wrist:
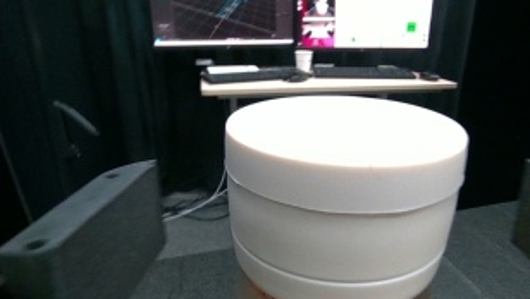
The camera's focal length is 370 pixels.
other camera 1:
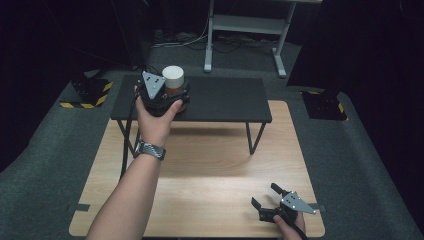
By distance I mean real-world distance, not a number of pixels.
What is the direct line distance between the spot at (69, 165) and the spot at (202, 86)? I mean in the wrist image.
0.53 m
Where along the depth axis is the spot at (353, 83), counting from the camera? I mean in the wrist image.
1.45 m
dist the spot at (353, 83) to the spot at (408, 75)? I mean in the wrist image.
0.27 m
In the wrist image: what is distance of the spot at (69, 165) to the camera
1.36 m
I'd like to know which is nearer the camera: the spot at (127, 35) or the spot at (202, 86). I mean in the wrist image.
the spot at (202, 86)
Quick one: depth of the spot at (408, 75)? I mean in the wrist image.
1.52 m
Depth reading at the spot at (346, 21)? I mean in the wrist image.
1.62 m
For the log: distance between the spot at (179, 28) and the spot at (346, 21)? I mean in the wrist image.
0.71 m
